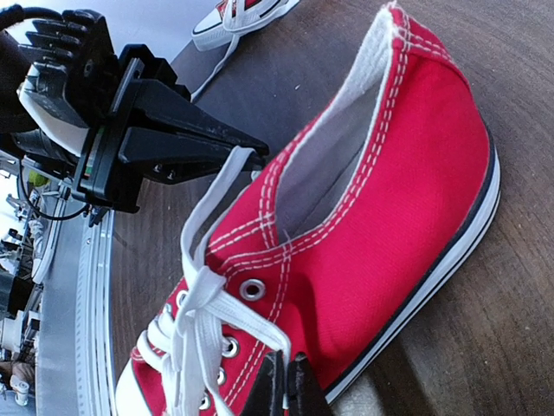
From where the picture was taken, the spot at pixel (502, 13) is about 11.7cm away.
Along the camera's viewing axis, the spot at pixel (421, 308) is 10.3cm out.
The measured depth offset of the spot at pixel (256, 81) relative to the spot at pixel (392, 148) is 16.2cm.
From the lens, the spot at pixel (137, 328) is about 22.4cm away.
